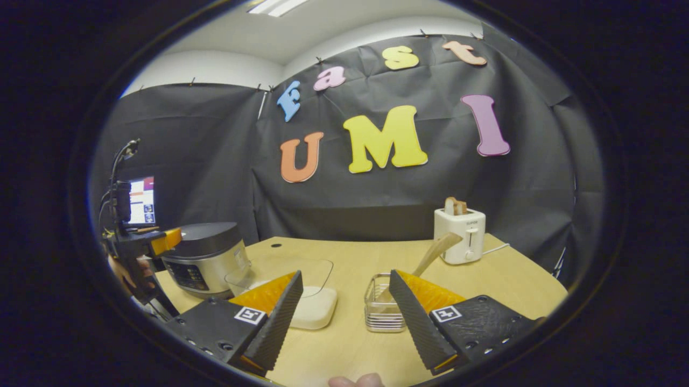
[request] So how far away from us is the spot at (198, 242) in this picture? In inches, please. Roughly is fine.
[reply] 11 inches
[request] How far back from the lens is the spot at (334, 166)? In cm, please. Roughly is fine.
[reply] 84 centimetres
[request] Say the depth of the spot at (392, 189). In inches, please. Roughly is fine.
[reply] 28 inches
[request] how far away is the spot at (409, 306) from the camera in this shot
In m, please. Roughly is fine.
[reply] 0.09 metres
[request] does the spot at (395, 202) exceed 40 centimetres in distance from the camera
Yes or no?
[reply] yes
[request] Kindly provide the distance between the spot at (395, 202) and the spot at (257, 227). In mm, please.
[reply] 997 millimetres
